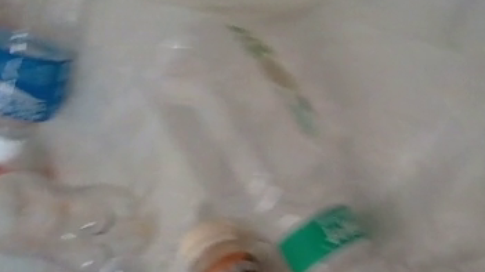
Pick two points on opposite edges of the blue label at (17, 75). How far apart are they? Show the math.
True size ≈ 5.7 cm
Edges: (9, 118), (26, 36)
Size in the image = √((26 − 9)² + (118 − 36)²) = 84 px
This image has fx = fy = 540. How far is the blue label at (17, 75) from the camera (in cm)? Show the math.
Distance from the camera = focal length × true size ÷ size in the image = 540 × 5.7 ÷ 84 = 36.6 cm
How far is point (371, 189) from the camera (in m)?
0.27
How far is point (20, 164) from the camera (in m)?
0.40
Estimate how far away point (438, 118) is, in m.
0.25
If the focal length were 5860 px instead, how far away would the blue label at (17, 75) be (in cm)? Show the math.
Distance from the camera = focal length × true size ÷ size in the image = 5860 × 5.7 ÷ 84 = 397.6 cm
